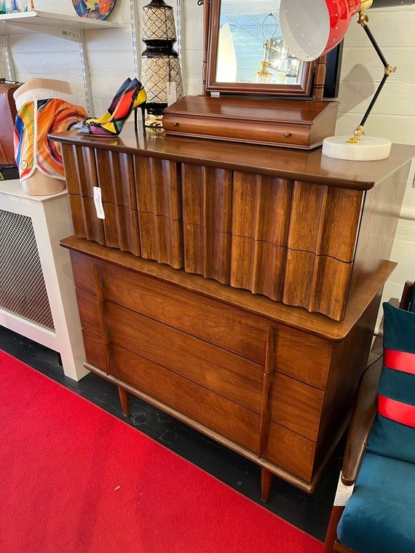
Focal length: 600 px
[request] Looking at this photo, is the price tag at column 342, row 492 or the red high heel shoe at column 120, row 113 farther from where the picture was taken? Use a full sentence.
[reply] Given the price tag at column 342, row 492 and the red high heel shoe at column 120, row 113, the farther one from the lens is the red high heel shoe.
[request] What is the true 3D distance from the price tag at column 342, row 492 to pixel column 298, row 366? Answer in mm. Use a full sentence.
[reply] As the crow flies, the price tag at column 342, row 492 to pixel column 298, row 366 is 315 mm.
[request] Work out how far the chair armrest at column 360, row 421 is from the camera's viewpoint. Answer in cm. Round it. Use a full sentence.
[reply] The estimated depth of the chair armrest at column 360, row 421 from the camera is 156 cm.
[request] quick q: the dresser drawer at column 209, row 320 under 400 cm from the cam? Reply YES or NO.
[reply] YES
